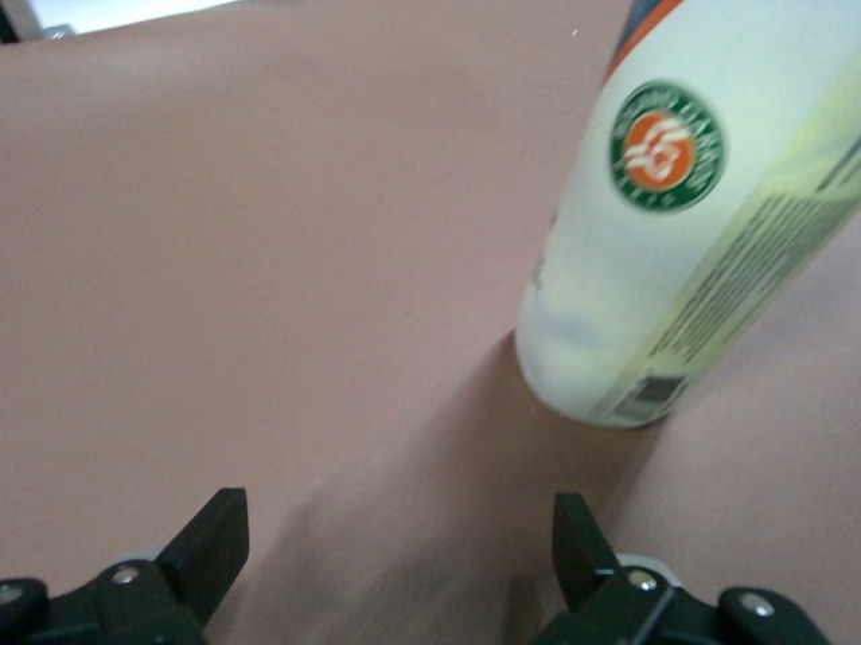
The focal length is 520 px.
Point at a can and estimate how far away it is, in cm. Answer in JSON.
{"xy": [686, 229], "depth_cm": 13.0}
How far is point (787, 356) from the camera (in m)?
0.236
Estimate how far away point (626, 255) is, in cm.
14.5
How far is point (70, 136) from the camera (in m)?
0.284
